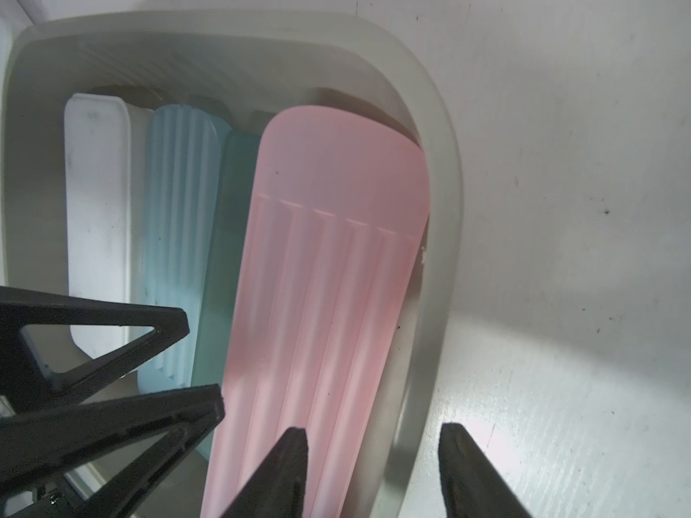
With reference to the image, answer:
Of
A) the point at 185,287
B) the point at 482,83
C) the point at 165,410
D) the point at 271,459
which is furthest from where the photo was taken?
the point at 185,287

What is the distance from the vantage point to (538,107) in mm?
121

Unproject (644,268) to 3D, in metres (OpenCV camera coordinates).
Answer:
(0.113, 0.003, 0.111)

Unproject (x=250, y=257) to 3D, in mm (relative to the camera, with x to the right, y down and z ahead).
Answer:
(-44, 0, 135)

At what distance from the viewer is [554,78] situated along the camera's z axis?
0.118m

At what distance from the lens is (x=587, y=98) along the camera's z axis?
114 millimetres

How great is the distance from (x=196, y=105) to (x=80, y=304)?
119 millimetres

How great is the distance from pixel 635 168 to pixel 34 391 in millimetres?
265

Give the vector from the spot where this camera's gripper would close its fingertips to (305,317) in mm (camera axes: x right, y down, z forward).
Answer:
(-23, -27, 41)

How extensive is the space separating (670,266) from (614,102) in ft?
0.197

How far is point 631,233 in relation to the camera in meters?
0.111

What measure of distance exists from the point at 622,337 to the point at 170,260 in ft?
0.765

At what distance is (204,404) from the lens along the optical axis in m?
0.120

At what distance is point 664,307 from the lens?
0.109 m

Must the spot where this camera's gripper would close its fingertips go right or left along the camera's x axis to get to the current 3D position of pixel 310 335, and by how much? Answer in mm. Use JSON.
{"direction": "left", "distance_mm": 20}

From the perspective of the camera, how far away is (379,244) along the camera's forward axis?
0.413ft

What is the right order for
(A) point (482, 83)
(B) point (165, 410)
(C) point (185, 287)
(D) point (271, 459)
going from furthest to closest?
(C) point (185, 287)
(A) point (482, 83)
(B) point (165, 410)
(D) point (271, 459)

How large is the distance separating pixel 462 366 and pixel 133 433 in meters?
0.139

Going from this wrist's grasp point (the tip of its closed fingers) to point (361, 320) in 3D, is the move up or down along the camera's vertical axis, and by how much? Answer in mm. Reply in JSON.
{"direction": "up", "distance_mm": 26}

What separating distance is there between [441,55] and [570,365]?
5.47 inches

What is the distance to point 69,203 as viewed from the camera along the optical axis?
0.708 feet

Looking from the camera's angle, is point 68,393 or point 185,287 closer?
point 68,393

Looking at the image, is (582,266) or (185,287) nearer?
(582,266)

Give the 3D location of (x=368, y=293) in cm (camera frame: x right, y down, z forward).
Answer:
(1.1, 1.5, 13.0)

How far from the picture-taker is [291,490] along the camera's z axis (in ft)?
0.239

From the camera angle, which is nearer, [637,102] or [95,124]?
[637,102]

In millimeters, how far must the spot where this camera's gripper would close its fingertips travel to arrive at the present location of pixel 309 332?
52
